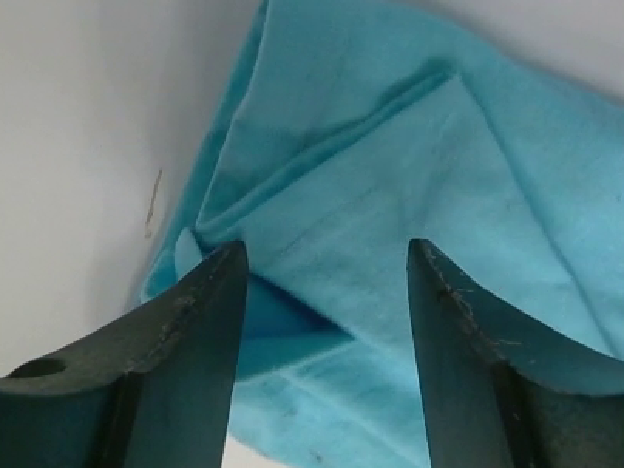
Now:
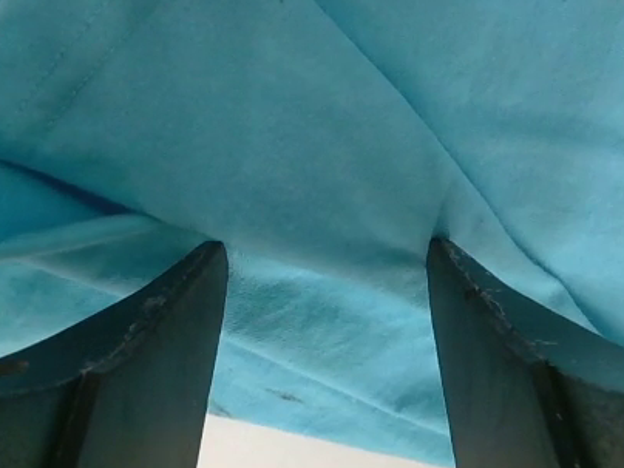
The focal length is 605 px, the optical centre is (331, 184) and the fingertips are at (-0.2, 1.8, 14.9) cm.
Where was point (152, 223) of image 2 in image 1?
[350, 338]
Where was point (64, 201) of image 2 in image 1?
[293, 318]
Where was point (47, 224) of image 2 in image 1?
[278, 330]
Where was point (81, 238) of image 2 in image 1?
[299, 349]
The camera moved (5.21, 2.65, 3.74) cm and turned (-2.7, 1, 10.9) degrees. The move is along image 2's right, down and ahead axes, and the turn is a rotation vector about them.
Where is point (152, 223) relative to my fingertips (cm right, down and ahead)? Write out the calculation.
Match in image 1: (350, 338)
Lens distortion: small
Without the rotation = (350, 338) rotated by (2.7, -1, -10.9) degrees = (365, 303)
Shift in x = 365 − 152 = 213 px
Pixels from centre = 365 − 331 = 34 px
Depth = (focal length × move right − pixels from centre × move ahead) / shift = (605 × 5.21 − 34 × 3.74) / 213 = (3152.05 − 127.16) / 213 = 3024.89 / 213 = 14.2 cm
Right of the camera = (x − centre x) × depth / focal length = (152 − 331) × 14.2 / 605 = -4.2 cm
Down from the camera = (y − centre y) × depth / focal length = (223 − 184) × 14.2 / 605 = 0.9 cm
Offset = (right, down, depth) − fingertips = (-4.2, 0.9, 14.2) − (-0.2, 1.8, 14.9) = (-4.0, -0.9, -0.7) cm
Between the fingers? maybe
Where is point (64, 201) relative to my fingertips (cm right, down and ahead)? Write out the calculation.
Match in image 1: (293, 318)
Lens distortion: small
Without the rotation = (293, 318) rotated by (2.7, -1, -10.9) degrees = (306, 294)
Shift in x = 306 − 64 = 242 px
Pixels from centre = 306 − 331 = -25 px
Depth = (focal length × move right − pixels from centre × move ahead) / shift = (605 × 5.21 − (-25) × 3.74) / 242 = (3152.05 − (-93.5)) / 242 = 3245.55 / 242 = 13.4 cm
Right of the camera = (x − centre x) × depth / focal length = (64 − 331) × 13.4 / 605 = -5.9 cm
Down from the camera = (y − centre y) × depth / focal length = (201 − 184) × 13.4 / 605 = 0.4 cm
Offset = (right, down, depth) − fingertips = (-5.9, 0.4, 13.4) − (-0.2, 1.8, 14.9) = (-5.7, -1.4, -1.5) cm
Between the fingers? no
